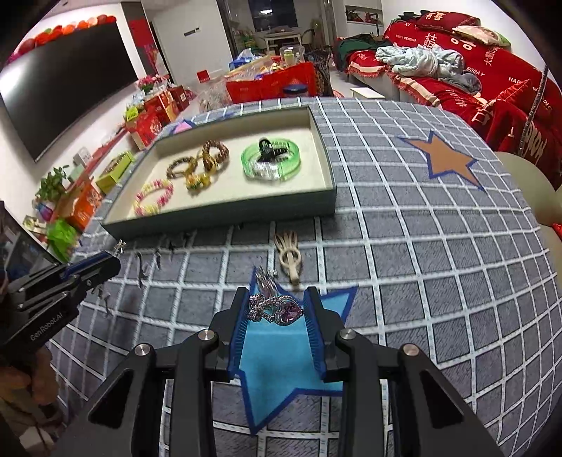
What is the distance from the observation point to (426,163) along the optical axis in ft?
0.76

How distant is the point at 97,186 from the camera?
4.413 ft

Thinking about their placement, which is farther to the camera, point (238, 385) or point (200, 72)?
point (200, 72)

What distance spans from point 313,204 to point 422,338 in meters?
0.15

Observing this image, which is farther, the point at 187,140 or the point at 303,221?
the point at 187,140

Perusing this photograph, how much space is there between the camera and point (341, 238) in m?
0.19

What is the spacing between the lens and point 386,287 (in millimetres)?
155

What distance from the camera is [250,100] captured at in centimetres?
66.5

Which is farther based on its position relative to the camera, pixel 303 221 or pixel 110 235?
pixel 110 235

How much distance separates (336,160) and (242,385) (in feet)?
0.86

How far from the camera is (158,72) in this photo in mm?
2250

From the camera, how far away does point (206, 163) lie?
27.4 cm

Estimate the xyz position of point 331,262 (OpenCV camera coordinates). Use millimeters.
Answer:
(47, 18, 177)

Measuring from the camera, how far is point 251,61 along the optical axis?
2.660 feet

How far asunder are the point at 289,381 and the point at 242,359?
0.04 m

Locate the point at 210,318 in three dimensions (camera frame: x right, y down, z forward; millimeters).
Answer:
(-54, 64, 165)

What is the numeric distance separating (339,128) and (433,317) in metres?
0.30

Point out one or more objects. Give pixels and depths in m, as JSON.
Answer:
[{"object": "tray", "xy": [218, 211], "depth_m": 0.199}, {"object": "pink heart-stone hair clip", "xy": [278, 309], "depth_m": 0.121}, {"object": "beige hair clip", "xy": [290, 253], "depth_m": 0.185}]
